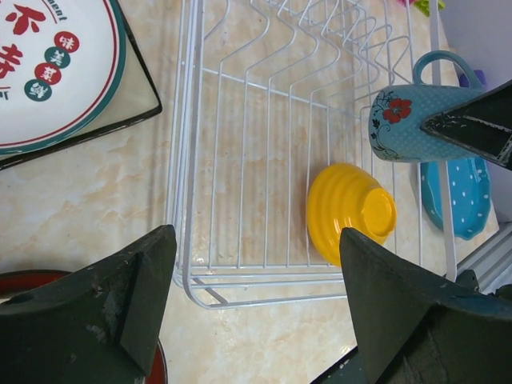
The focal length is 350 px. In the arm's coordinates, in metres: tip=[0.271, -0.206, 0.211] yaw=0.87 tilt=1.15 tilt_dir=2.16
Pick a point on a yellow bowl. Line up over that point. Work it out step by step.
Yellow bowl: pixel (350, 203)
Where the gripper would land: (142, 250)
Error right in the image ~ 0.194 m
Error up in the image ~ 0.050 m
Image right, in the arm's axes = (cos(yaw), sin(yaw)) = (cos(0.87), sin(0.87)) = (0.645, 0.764)
Image up, in the arm's axes = (-sin(yaw), cos(yaw)) = (-0.764, 0.645)
Move = error right * image right + error up * image up = 0.194 * (0.645, 0.764) + 0.050 * (-0.764, 0.645) = (0.087, 0.180) m
New position = tip + move = (0.271, -0.206) + (0.087, 0.180) = (0.358, -0.026) m
Length of the move = sqrt(0.087**2 + 0.180**2) = 0.200 m
Lined up before moving (within 0.02 m)? 0.200 >= 0.02, so no
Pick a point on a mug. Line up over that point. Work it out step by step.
Mug: pixel (406, 103)
Where the gripper would land: (142, 250)
Error right in the image ~ 0.204 m
Error up in the image ~ 0.138 m
Image right, in the arm's axes = (cos(yaw), sin(yaw)) = (cos(0.87), sin(0.87)) = (0.645, 0.764)
Image up, in the arm's axes = (-sin(yaw), cos(yaw)) = (-0.764, 0.645)
Move = error right * image right + error up * image up = 0.204 * (0.645, 0.764) + 0.138 * (-0.764, 0.645) = (0.026, 0.245) m
New position = tip + move = (0.271, -0.206) + (0.026, 0.245) = (0.297, 0.039) m
Length of the move = sqrt(0.026**2 + 0.245**2) = 0.246 m
Lined up before moving (within 0.02 m)? 0.246 >= 0.02, so no
